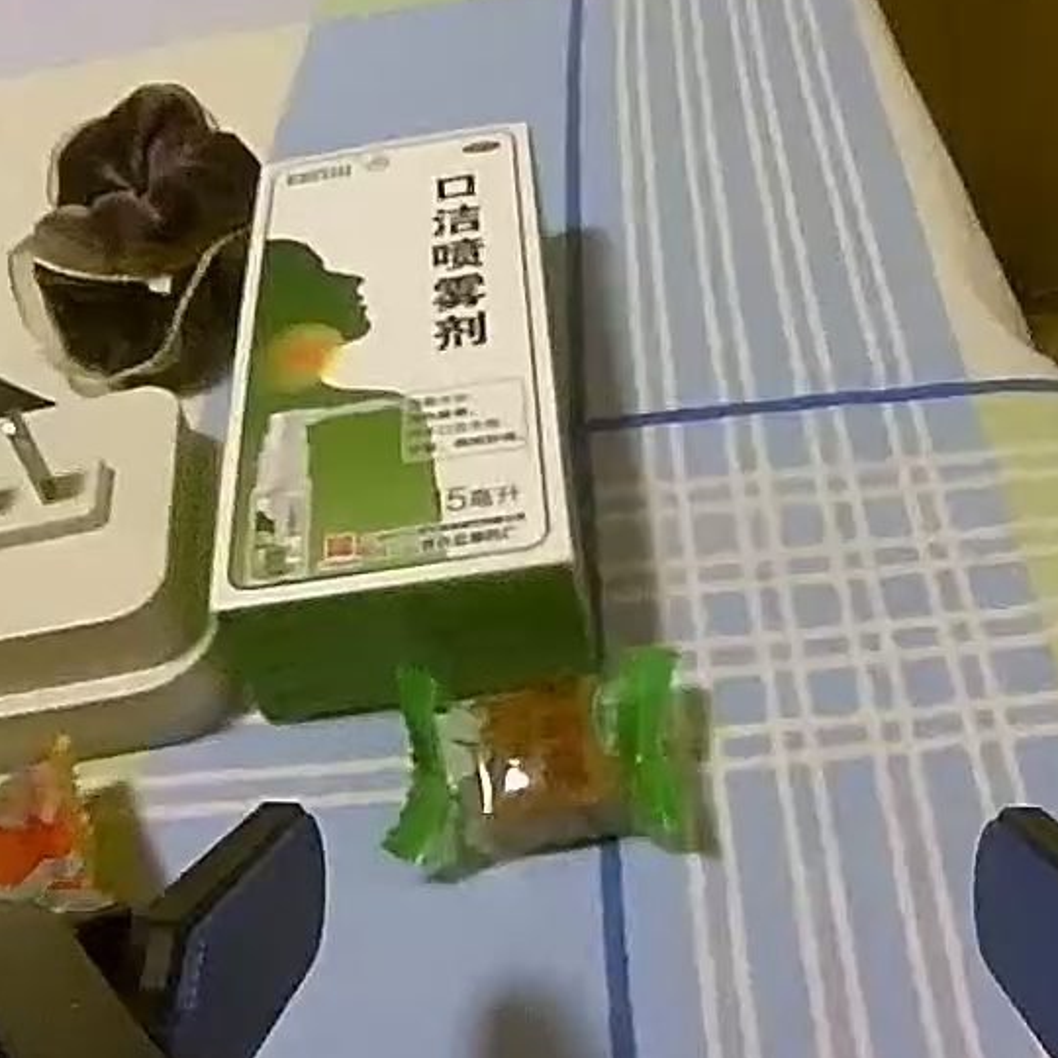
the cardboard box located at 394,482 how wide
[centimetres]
My estimate is 5.6 centimetres.

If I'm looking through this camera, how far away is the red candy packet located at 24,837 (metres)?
It's about 0.200 metres away.

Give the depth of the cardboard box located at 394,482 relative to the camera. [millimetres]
That's 226 millimetres.

